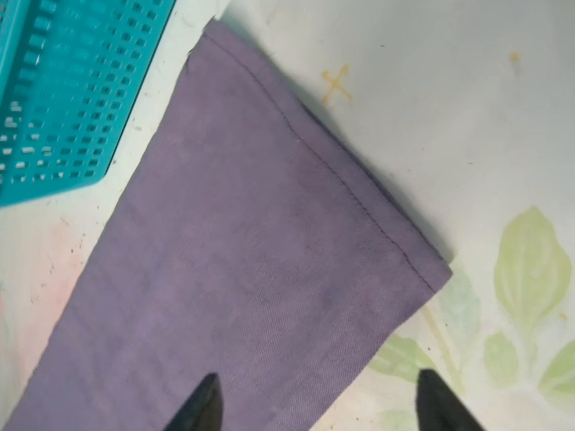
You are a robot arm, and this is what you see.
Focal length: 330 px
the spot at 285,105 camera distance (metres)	0.22
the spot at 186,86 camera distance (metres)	0.27
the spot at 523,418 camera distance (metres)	0.16
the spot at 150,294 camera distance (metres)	0.30
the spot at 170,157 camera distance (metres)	0.28
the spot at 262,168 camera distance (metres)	0.24
